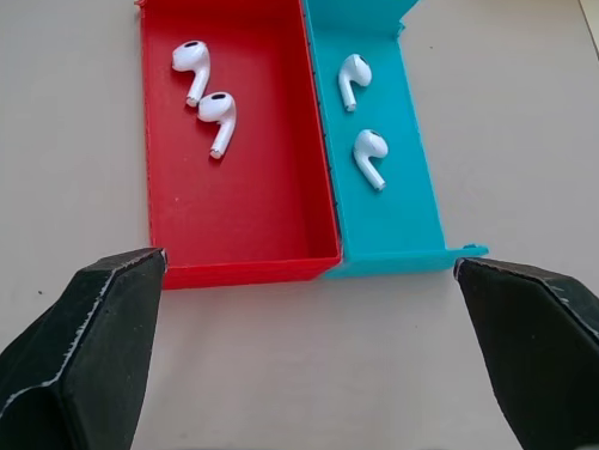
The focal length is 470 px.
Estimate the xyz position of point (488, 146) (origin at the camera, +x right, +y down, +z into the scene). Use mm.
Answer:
(109, -45, 278)

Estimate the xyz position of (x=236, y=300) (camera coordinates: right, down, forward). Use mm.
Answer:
(-27, 33, 202)

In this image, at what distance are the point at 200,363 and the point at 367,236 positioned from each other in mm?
99

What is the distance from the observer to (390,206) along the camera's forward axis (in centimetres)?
24.3

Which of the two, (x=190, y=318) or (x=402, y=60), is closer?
(x=190, y=318)

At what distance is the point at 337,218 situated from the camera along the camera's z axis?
19.9 centimetres

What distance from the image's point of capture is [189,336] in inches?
7.48

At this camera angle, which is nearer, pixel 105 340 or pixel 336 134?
pixel 105 340

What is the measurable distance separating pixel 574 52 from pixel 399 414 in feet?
0.922

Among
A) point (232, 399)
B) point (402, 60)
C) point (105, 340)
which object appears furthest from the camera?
point (402, 60)

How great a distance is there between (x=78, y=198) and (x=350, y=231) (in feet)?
0.405

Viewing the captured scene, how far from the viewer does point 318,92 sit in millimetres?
219

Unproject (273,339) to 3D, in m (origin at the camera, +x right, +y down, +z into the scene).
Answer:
(-0.011, 0.048, 0.200)

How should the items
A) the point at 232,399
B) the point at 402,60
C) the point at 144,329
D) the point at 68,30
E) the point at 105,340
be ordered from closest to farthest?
the point at 105,340 < the point at 144,329 < the point at 232,399 < the point at 68,30 < the point at 402,60

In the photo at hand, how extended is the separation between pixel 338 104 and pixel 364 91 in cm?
1.9

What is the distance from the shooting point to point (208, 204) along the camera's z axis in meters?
0.212

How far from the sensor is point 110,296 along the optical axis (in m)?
0.069

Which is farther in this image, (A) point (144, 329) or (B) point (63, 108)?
(B) point (63, 108)

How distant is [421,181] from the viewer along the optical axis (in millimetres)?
255

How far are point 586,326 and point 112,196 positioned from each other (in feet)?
0.596

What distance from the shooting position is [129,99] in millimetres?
220

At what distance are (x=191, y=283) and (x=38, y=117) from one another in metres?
0.100

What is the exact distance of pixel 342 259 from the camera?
195 mm
